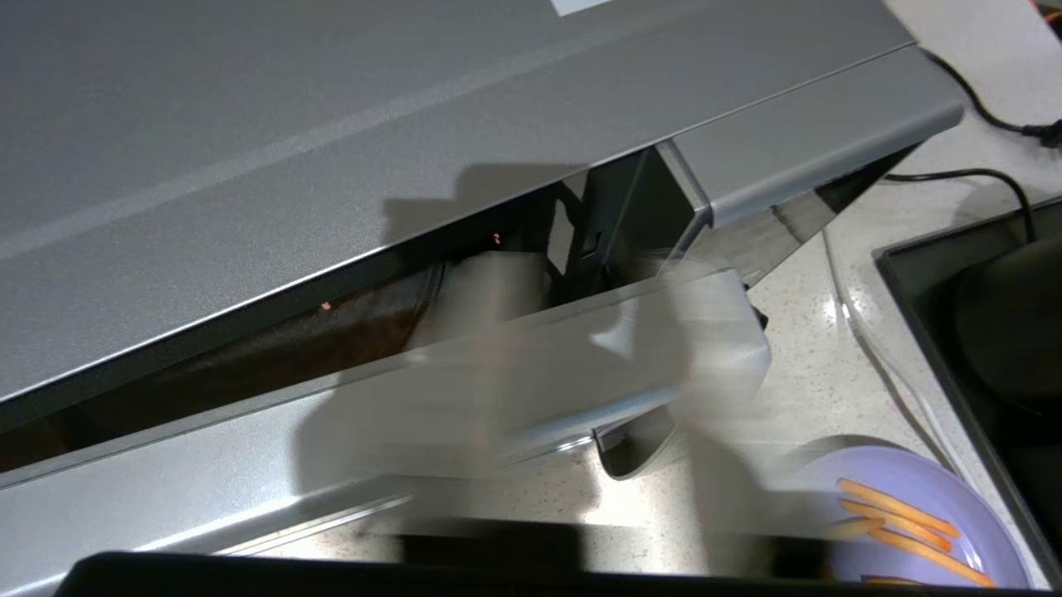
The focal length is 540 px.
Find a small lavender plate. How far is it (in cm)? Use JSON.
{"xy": [890, 469], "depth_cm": 38.3}
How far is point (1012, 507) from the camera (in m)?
0.39
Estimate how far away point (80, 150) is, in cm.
14.7
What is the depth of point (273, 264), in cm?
13.5
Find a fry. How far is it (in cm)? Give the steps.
Position in the image: (868, 494)
Endpoints: (838, 481), (960, 534)
Size in the image = √((960 - 838)² + (534 - 481)²) = 133 px
Real size ≈ 8.9 cm
Depth = focal length · real size / size in the image = 540 · 8.9 / 133 = 36.1 cm
